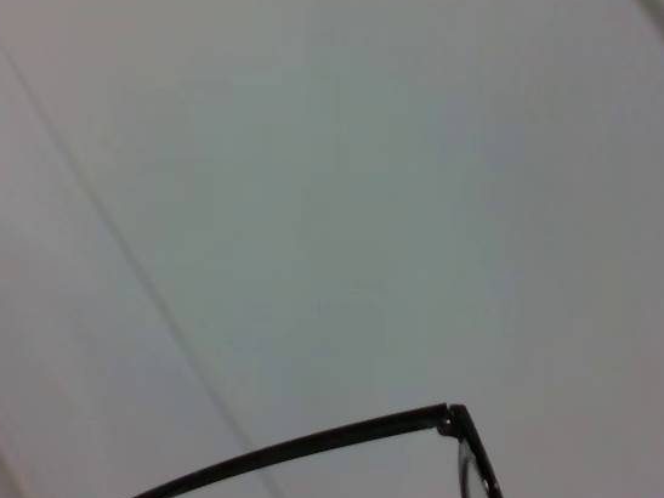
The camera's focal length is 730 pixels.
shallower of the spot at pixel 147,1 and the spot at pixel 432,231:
spot at pixel 432,231
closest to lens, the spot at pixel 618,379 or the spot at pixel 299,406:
spot at pixel 618,379
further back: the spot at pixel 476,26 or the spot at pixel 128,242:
spot at pixel 128,242
